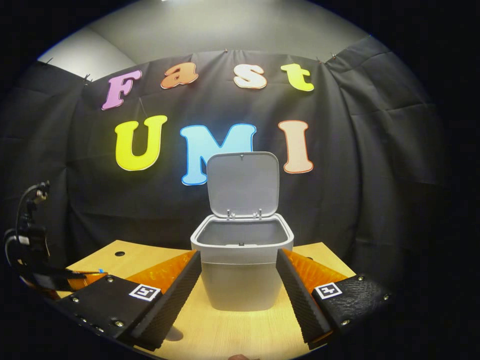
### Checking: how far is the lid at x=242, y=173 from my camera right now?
43 centimetres

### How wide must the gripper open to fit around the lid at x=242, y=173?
20 centimetres

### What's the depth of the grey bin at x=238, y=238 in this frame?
46 centimetres

